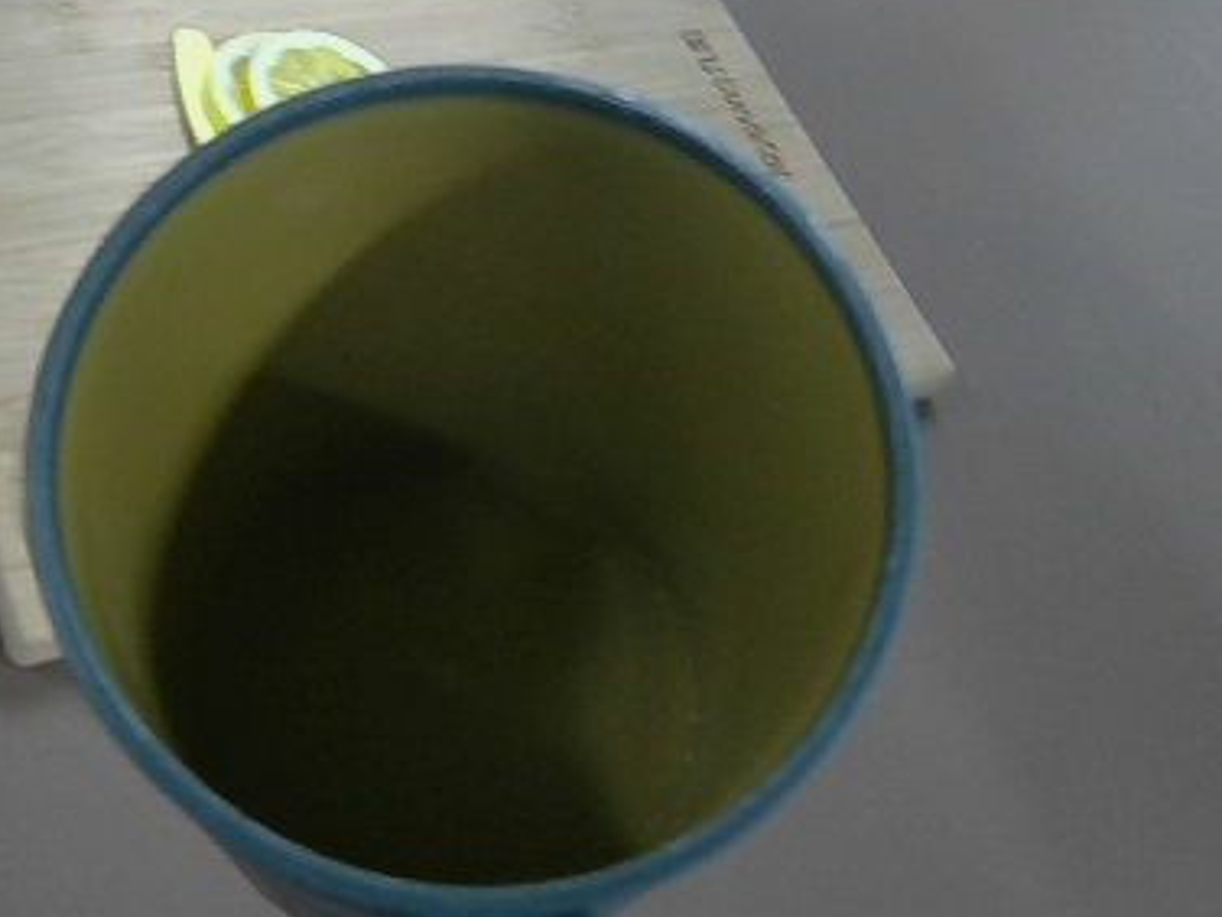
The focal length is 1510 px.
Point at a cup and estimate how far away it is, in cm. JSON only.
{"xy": [472, 460], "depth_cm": 19.4}
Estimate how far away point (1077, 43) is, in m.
0.680
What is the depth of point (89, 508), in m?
0.133
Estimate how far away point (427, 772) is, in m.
0.192
